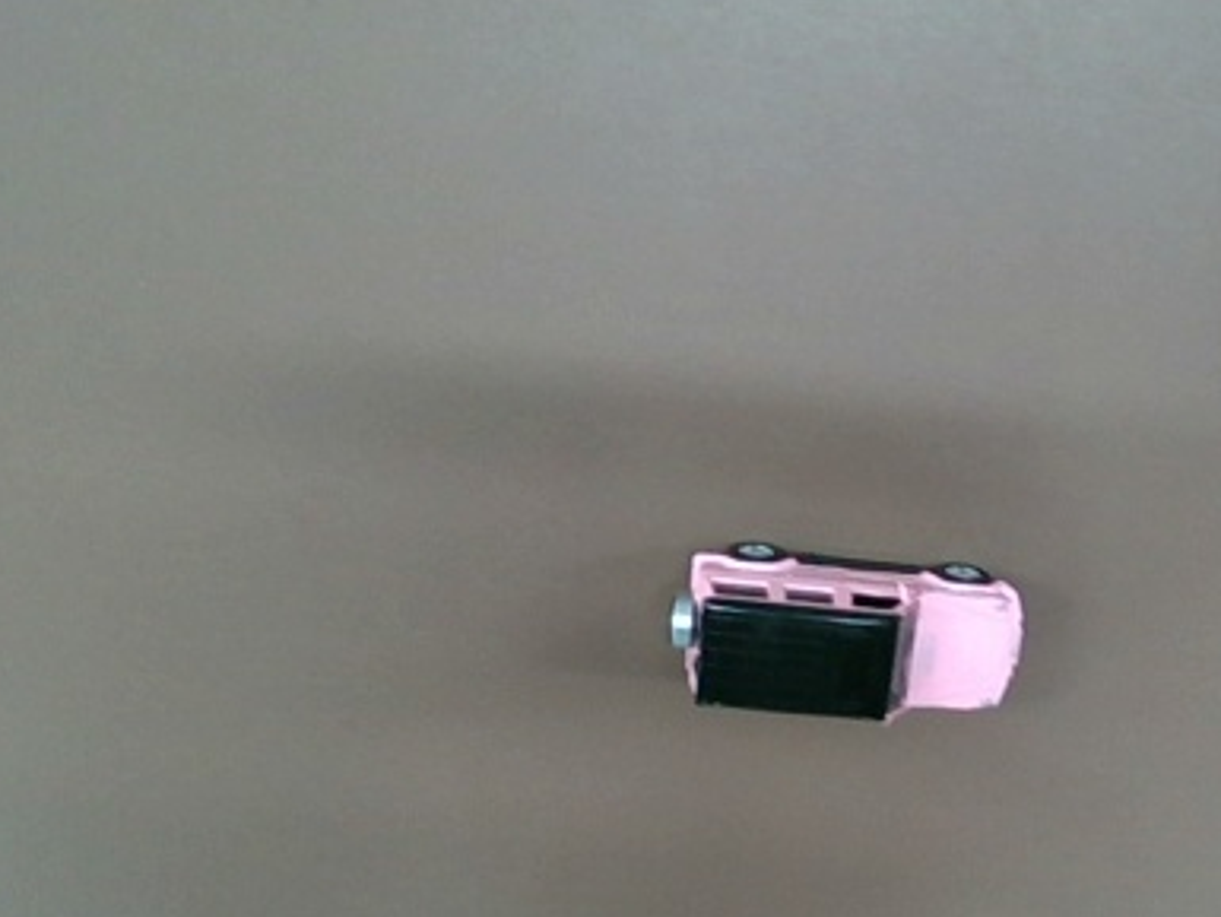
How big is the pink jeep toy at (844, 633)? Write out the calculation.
Actual size ≈ 12.9 cm
Edge pixels: (672, 618), (1017, 649)
Apparent size = √((1017 − 672)² + (649 − 618)²) = 346 px
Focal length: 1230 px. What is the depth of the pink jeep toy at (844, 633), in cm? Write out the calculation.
Distance = focal length × actual size / apparent size = 1230 × 12.9 / 346 = 45.9 cm
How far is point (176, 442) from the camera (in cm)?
46.0
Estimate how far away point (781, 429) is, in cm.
46.0
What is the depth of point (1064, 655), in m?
0.491
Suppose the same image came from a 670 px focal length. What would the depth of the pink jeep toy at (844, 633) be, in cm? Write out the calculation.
Distance = focal length × actual size / apparent size = 670 × 12.9 / 346 = 25.0 cm
